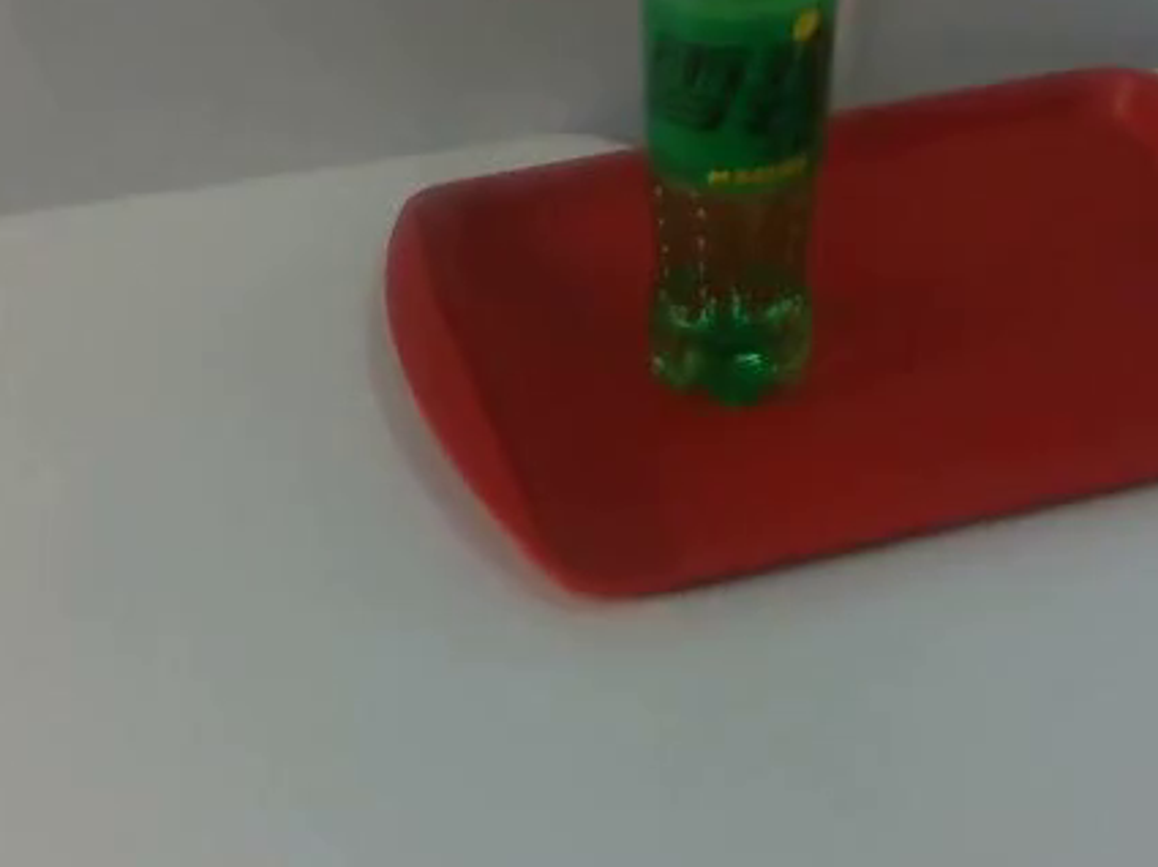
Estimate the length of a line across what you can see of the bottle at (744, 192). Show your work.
Actual size: about 5.4 cm
Edge pixels: (655, 192), (813, 192)
Size in pixels = 813 - 655 = 158 px
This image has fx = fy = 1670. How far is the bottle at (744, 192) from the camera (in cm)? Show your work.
Depth = focal length * actual size / size in pixels = 1670 * 5.4 / 158 = 57.1 cm
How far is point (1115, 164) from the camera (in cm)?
74.2
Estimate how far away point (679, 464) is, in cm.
60.9
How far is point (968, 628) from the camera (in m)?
0.557
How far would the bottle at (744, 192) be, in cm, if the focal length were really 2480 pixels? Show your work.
Depth = focal length * actual size / size in pixels = 2480 * 5.4 / 158 = 84.8 cm
